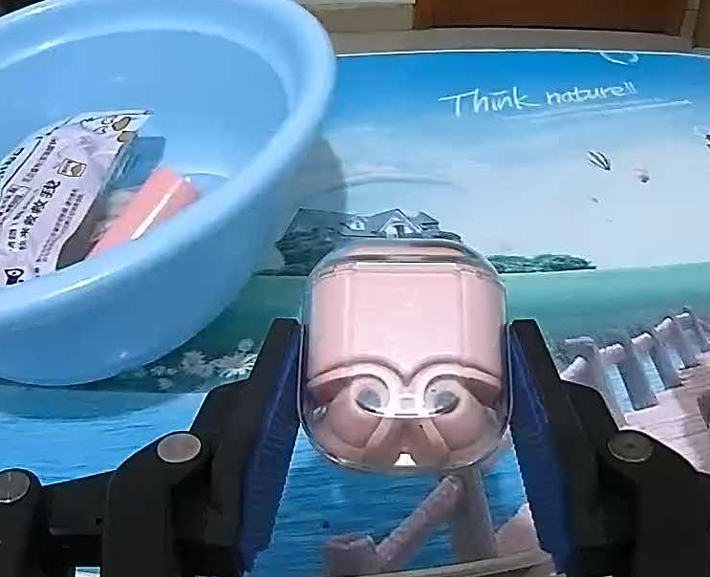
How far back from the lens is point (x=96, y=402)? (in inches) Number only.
8.7

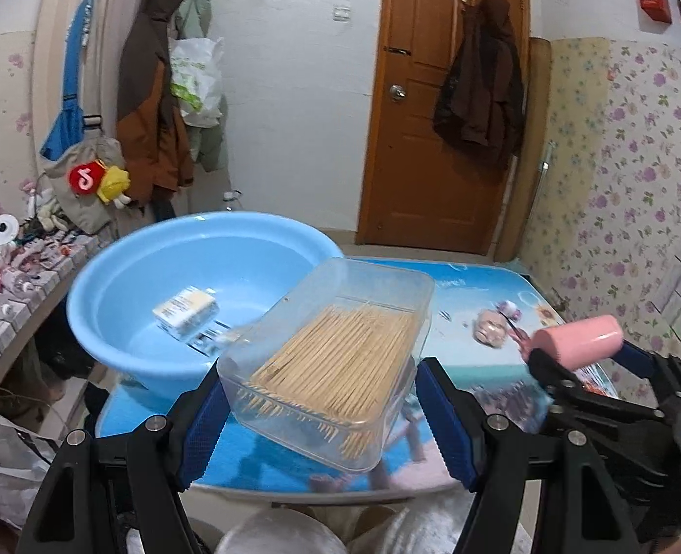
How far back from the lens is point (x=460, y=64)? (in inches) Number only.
41.7

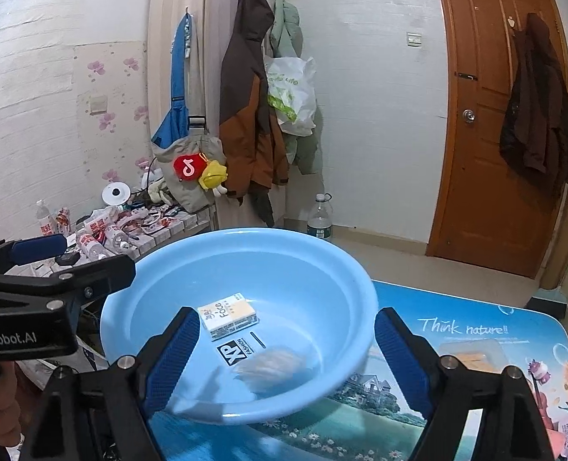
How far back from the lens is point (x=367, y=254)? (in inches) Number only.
57.4

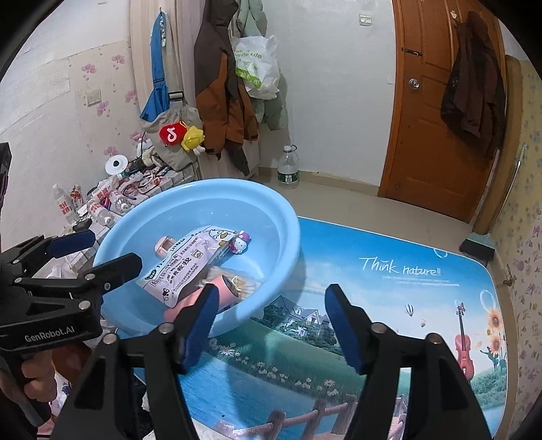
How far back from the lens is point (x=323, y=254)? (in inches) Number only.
11.6

